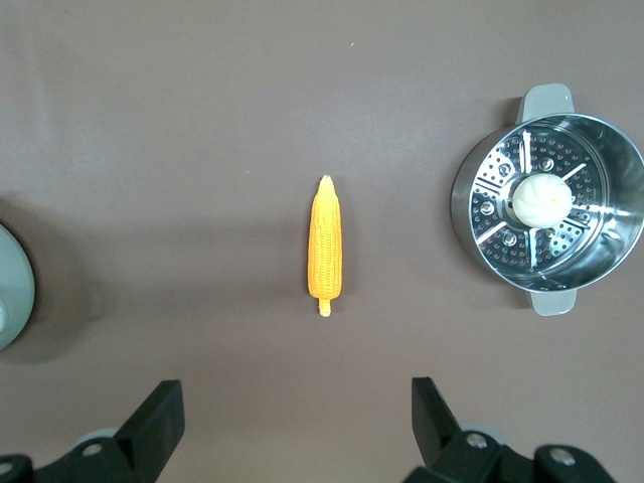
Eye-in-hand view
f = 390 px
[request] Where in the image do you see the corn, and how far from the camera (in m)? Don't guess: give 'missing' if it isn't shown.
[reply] 325,249, 0.545 m
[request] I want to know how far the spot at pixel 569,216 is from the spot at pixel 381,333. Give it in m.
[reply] Around 0.324 m
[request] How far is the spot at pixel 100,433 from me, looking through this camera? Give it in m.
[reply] Around 0.652 m
